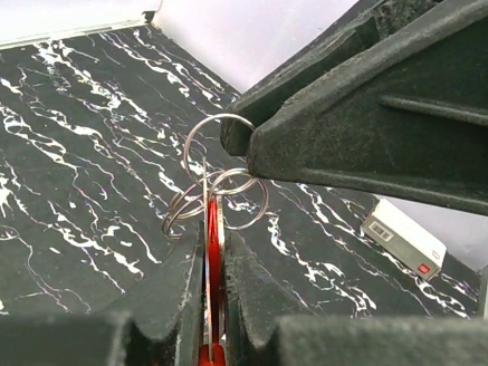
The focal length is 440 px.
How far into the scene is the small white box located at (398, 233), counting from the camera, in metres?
I'd say 0.599 metres.
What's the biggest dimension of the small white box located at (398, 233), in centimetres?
Approximately 11.4 centimetres.
